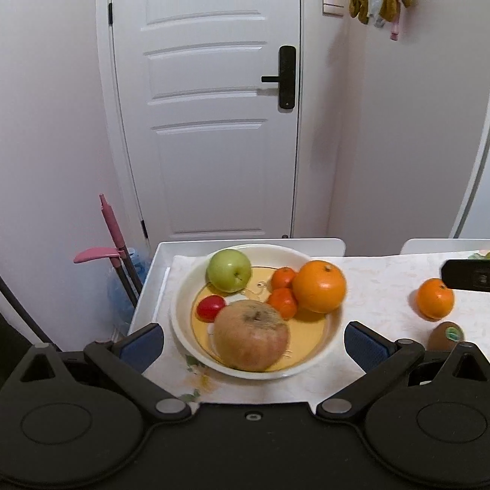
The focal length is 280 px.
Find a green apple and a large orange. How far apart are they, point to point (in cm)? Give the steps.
Green apple: pixel (228, 269), depth ~ 32.9 cm
Large orange: pixel (319, 280), depth ~ 28.5 cm
Offset across the image ~ 9.7 cm
Depth offset = 32.9 - 28.5 = 4.4 cm
Distance = sqrt(offset across the image**2 + depth offset**2) = sqrt(9.7**2 + 4.4**2) = 10.7 cm
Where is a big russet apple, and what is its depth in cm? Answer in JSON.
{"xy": [251, 339], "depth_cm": 23.3}
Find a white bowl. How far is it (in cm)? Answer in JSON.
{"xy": [182, 301], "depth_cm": 32.2}
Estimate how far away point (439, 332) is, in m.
0.270
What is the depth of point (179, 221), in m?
1.363
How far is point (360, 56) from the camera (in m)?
0.753
